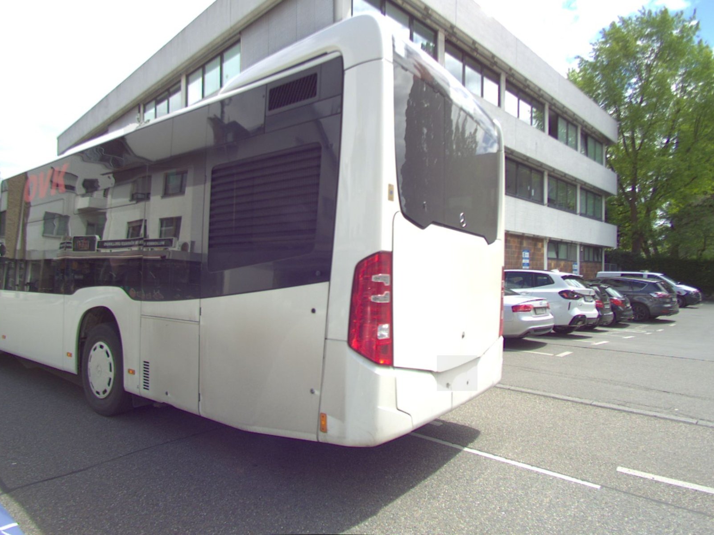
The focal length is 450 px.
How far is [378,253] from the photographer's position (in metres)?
2.58

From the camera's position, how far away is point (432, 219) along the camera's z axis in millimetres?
2362

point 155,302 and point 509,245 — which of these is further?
point 155,302

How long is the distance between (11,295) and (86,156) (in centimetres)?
268

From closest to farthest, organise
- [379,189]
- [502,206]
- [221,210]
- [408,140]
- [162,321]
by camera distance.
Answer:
[502,206] → [408,140] → [379,189] → [162,321] → [221,210]

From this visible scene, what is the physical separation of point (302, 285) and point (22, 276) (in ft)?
16.5

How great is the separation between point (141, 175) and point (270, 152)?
66.3 inches

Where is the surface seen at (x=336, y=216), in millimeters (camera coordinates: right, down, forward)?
(-135, -317, 2854)

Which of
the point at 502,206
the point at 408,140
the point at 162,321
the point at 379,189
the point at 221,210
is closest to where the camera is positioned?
the point at 502,206

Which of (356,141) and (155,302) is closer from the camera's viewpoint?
(356,141)

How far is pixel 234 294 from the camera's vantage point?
125 inches

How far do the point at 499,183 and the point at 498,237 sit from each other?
10.2 inches

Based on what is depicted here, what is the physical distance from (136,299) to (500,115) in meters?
3.40

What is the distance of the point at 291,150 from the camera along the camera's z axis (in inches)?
122

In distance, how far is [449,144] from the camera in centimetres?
233

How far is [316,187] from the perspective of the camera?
2975 millimetres

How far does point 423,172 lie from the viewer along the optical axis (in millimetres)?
2502

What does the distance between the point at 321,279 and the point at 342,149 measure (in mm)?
840

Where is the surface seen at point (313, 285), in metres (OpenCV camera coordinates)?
(-0.28, 0.11, 2.81)

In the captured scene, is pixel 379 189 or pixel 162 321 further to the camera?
pixel 162 321

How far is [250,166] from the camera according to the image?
17.9 ft

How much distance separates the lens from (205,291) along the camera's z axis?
340 cm

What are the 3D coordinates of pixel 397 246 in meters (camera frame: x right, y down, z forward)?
(0.22, -0.12, 2.50)
